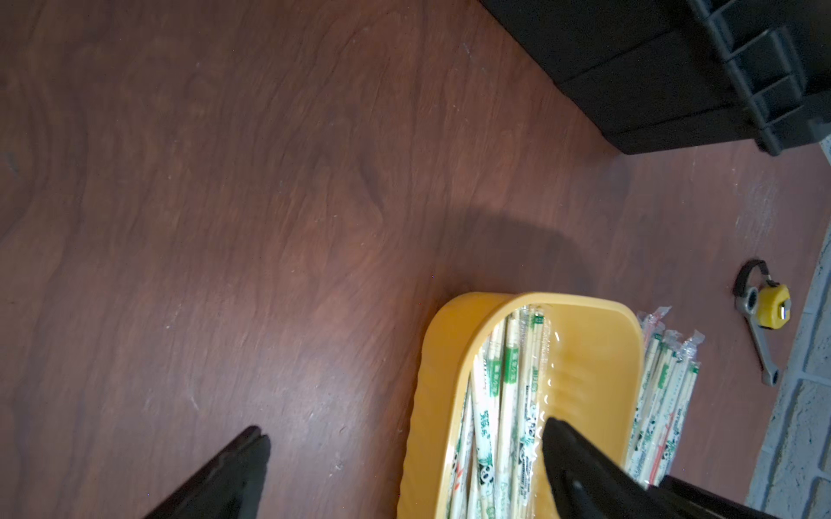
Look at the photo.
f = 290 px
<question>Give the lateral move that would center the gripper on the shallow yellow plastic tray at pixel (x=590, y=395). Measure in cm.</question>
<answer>15.0 cm to the right</answer>
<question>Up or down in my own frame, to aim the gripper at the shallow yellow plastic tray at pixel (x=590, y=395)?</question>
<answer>down</answer>
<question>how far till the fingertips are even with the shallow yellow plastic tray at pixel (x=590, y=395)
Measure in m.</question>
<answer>0.108 m</answer>
